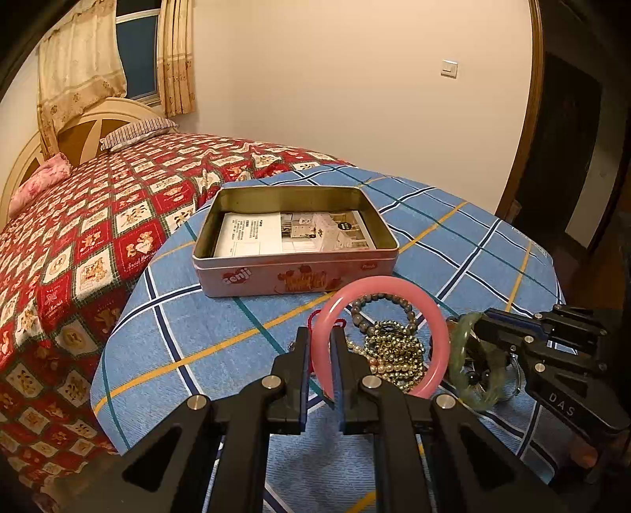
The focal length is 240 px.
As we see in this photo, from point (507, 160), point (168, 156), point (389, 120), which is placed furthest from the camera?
point (389, 120)

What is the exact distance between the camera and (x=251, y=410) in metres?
0.063

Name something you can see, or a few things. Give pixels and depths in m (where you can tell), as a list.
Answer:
- open pink tin box (296, 272): 0.215 m
- red patterned quilt (98, 220)
- pink bangle (437, 315)

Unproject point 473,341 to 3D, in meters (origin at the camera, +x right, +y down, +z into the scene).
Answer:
(0.117, 0.052, 0.149)

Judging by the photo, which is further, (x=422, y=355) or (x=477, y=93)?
(x=477, y=93)

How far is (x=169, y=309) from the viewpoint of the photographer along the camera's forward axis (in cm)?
19.7

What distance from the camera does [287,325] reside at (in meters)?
0.205

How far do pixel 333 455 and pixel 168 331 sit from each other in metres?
0.165

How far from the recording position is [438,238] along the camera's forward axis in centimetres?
31.7

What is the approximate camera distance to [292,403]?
7.2 centimetres

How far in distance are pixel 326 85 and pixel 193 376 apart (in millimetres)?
1702

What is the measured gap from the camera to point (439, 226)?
33.9 centimetres

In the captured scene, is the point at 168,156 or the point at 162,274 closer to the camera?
the point at 162,274

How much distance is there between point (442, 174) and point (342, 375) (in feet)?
4.499

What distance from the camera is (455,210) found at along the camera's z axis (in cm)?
37.4

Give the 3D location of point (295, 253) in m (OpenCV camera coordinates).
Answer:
(-0.019, -0.015, 0.203)

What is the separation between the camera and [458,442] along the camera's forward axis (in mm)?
46

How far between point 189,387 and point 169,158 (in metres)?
0.839
